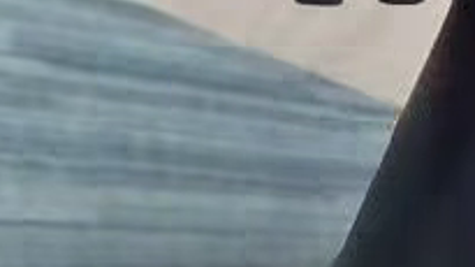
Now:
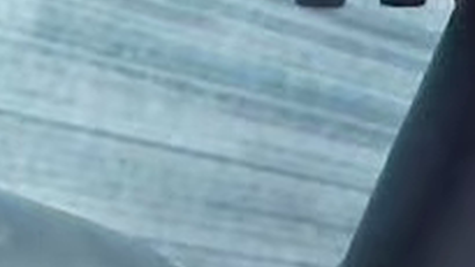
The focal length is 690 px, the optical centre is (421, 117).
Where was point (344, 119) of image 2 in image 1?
[192, 171]
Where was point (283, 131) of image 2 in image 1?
[136, 190]
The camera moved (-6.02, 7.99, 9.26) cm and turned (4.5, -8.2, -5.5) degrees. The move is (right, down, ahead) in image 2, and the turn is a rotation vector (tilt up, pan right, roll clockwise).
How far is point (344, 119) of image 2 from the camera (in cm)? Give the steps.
Match in image 1: (192, 171)
Lens distortion: small
With the camera's turn undone = (192, 171) rotated by (-4.5, 8.2, 5.5) degrees = (289, 206)
Shift in y = 206 − 119 = 87 px
Pixels from centre = 206 − 117 = 89 px
Depth = (focal length × move down − pixels from centre × move ahead) / shift = (690 × 7.99 − 89 × 9.26) / 87 = (5513.1 − 824.14) / 87 = 4688.96 / 87 = 53.9 cm
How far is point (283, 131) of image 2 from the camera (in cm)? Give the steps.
Match in image 1: (136, 190)
Lens distortion: small
With the camera's turn undone = (136, 190) rotated by (-4.5, 8.2, 5.5) degrees = (236, 218)
Shift in y = 218 − 131 = 87 px
Pixels from centre = 218 − 117 = 101 px
Depth = (focal length × move down − pixels from centre × move ahead) / shift = (690 × 7.99 − 101 × 9.26) / 87 = (5513.1 − 935.26) / 87 = 4577.84 / 87 = 52.6 cm
